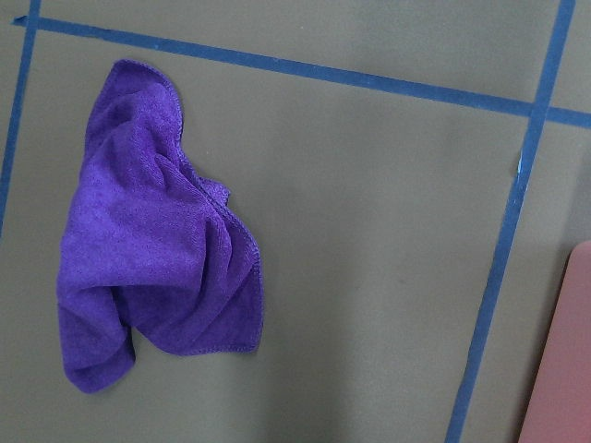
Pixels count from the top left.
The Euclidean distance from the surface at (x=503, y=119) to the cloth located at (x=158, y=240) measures 25.4 cm.
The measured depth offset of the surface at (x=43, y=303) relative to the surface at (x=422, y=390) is 4.8 cm.
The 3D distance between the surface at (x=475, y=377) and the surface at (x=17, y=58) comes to 44.0 cm.
